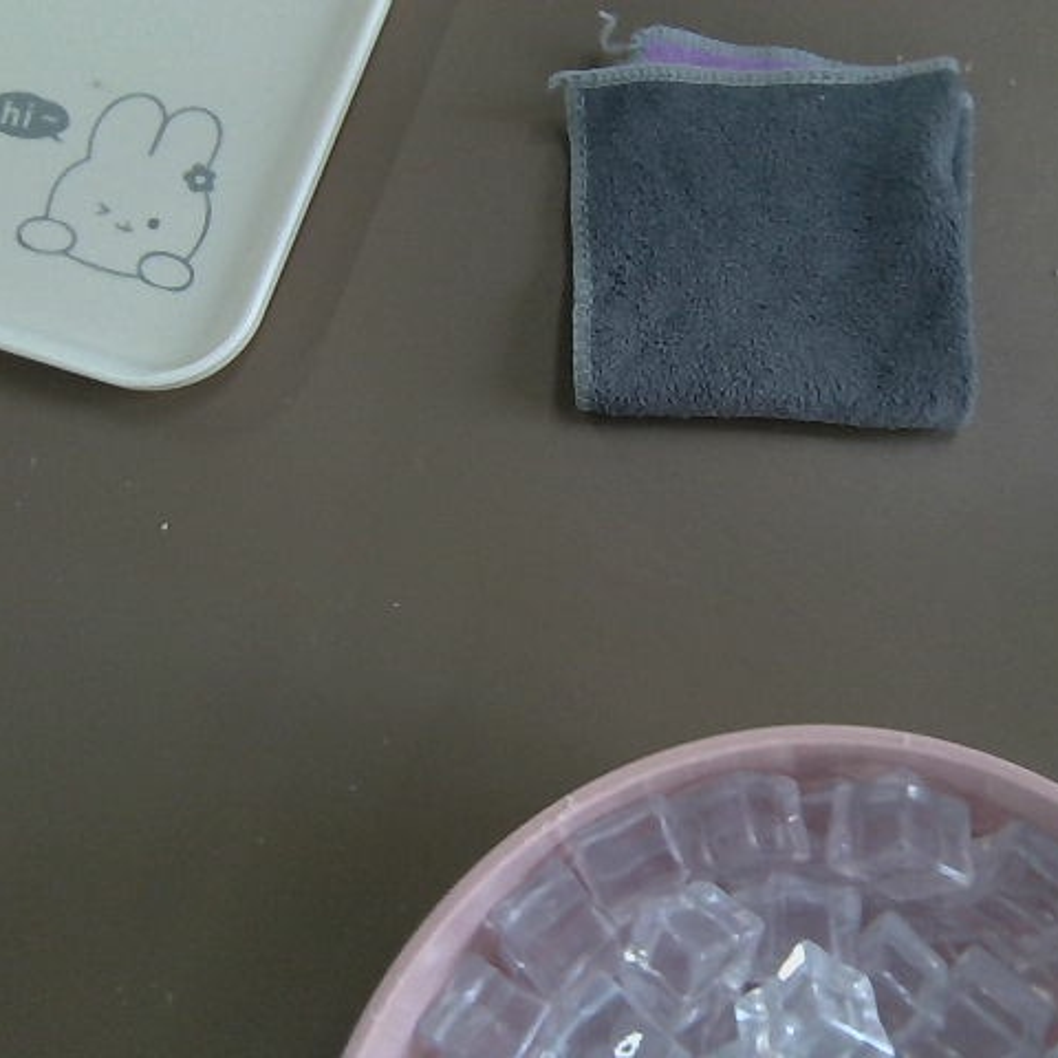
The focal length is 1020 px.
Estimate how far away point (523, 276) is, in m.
0.328
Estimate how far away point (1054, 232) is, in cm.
33.2
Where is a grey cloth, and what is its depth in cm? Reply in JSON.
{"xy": [770, 219], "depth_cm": 32.2}
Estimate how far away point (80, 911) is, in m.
0.287
